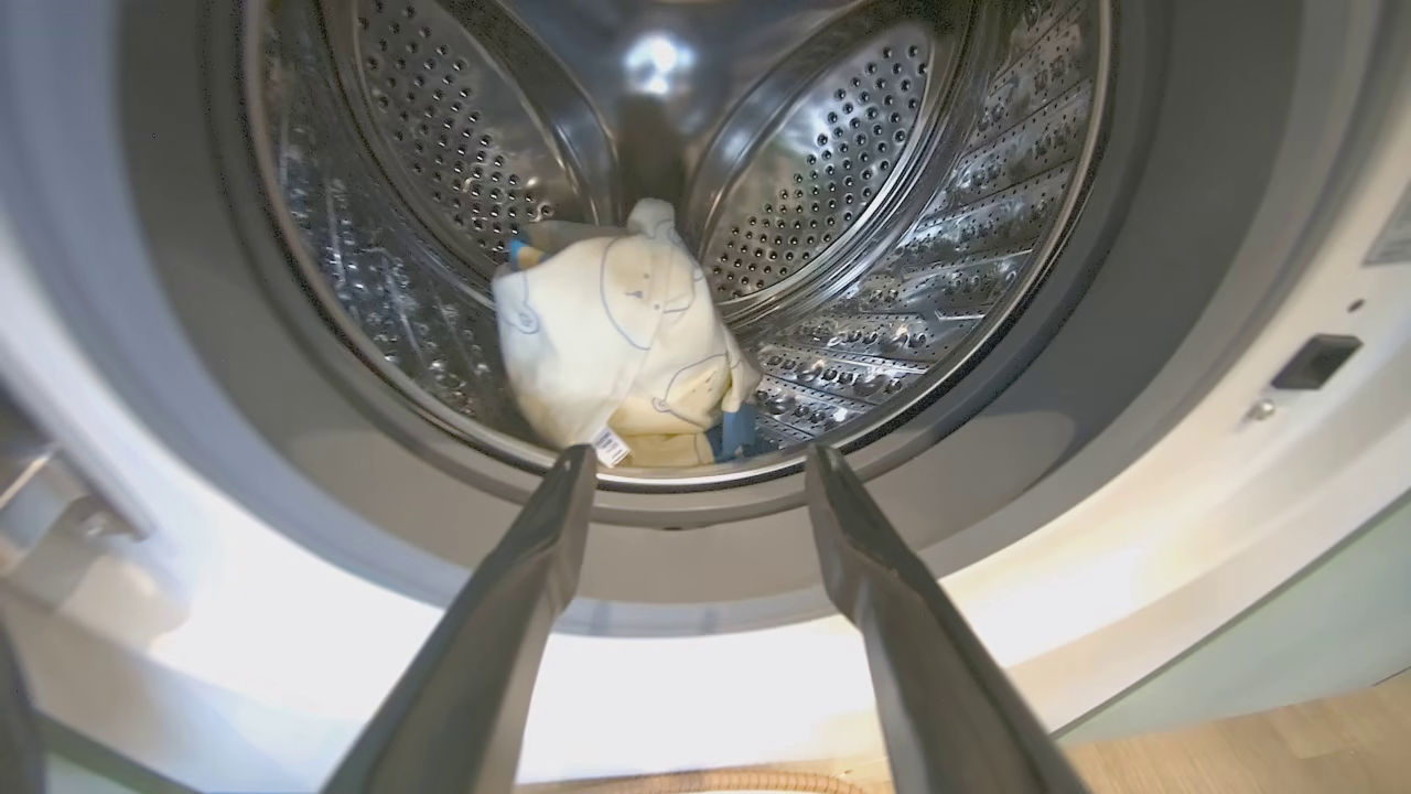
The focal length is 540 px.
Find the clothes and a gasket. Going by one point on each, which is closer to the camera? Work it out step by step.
Clothes: pixel (618, 341), depth ≈ 30.0 cm
Gasket: pixel (1159, 277), depth ≈ 16.4 cm
Compare the depths: 16.4 < 30.0
Closer to the camera: gasket
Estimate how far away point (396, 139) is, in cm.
38.5
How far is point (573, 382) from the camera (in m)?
0.302
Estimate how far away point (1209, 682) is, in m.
0.367
